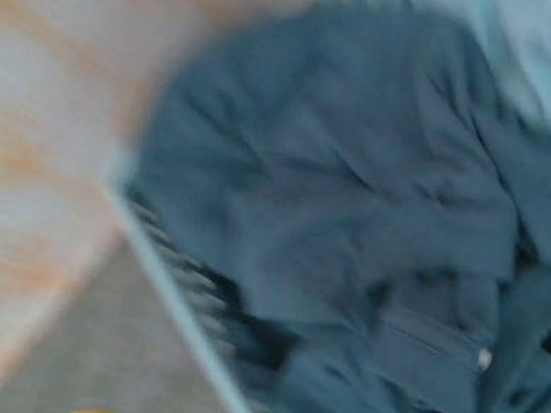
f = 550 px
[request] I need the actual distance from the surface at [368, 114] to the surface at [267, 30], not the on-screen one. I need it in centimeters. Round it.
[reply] 7 centimeters
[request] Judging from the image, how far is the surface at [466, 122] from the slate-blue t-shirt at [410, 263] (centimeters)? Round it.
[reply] 6 centimeters
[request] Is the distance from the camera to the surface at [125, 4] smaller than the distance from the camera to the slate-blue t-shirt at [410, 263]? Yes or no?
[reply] no
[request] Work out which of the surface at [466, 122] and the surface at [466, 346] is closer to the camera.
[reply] the surface at [466, 346]
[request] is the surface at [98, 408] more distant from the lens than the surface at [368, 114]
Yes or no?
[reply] yes
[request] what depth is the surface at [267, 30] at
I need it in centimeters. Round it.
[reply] 27 centimeters
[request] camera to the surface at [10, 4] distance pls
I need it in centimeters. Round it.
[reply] 28 centimeters
